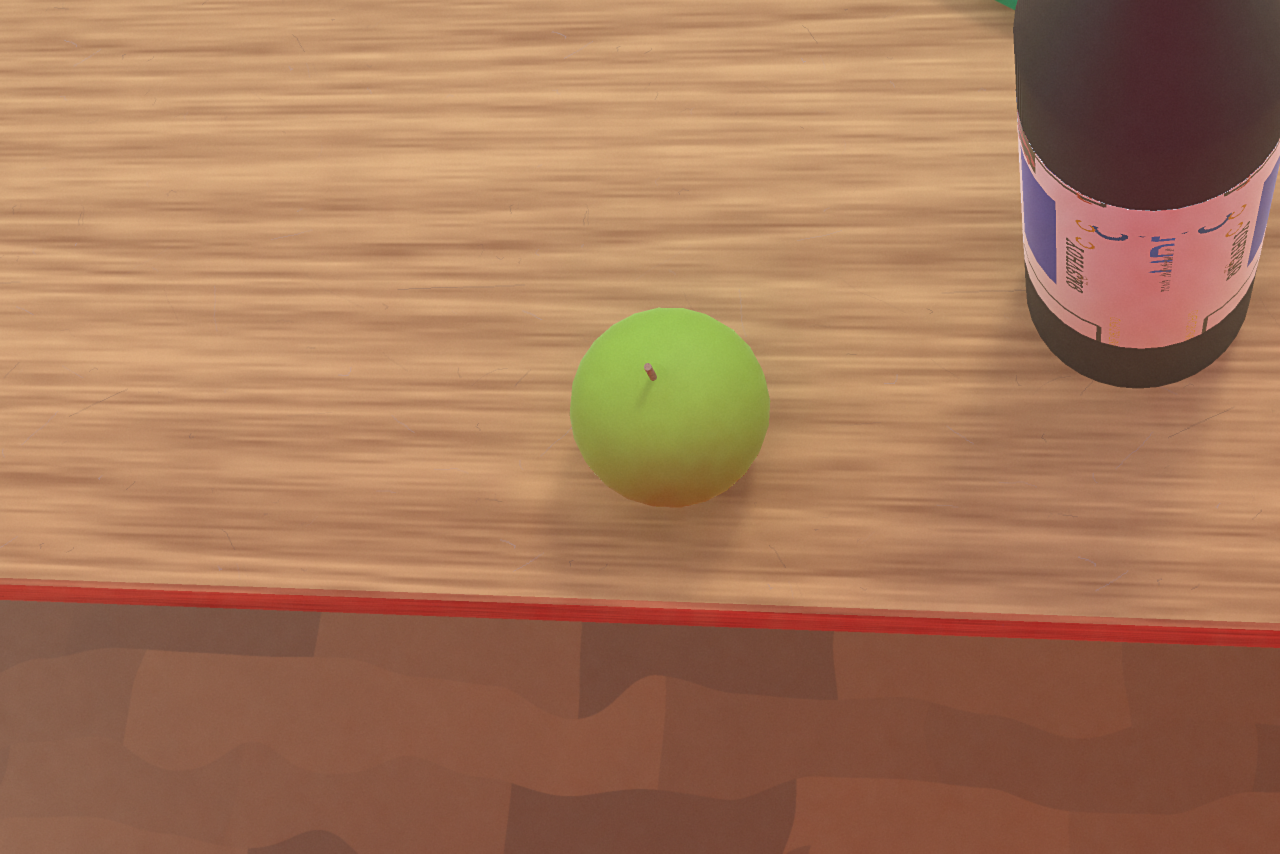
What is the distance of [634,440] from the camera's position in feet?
2.320

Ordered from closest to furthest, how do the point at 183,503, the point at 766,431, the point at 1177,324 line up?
the point at 1177,324 < the point at 766,431 < the point at 183,503

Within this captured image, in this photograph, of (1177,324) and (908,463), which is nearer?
(1177,324)

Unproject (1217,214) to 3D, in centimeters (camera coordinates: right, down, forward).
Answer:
(16.2, -6.0, 61.0)

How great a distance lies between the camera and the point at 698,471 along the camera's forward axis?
28.01 inches

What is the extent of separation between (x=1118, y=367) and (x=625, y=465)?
0.167 metres

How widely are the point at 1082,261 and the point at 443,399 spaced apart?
0.248m

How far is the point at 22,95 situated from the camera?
0.861 metres

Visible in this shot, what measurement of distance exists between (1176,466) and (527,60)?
28.5 cm

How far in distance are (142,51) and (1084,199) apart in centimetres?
41.4

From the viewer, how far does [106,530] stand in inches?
31.30

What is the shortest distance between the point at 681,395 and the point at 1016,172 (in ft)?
0.525

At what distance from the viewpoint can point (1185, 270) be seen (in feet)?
2.110

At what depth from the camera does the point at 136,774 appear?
1.585 m

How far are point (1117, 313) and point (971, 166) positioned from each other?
0.119 metres

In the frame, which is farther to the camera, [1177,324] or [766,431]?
[766,431]

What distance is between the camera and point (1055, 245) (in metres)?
0.656

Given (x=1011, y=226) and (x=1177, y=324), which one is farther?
(x=1011, y=226)

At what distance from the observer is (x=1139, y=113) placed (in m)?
0.558

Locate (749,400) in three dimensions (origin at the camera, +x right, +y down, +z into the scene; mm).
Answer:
(36, -9, 715)

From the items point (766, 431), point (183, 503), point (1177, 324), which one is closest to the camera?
point (1177, 324)

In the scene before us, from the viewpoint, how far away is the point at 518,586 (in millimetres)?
759

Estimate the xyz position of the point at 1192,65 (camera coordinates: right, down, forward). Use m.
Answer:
(0.138, -0.090, 0.545)
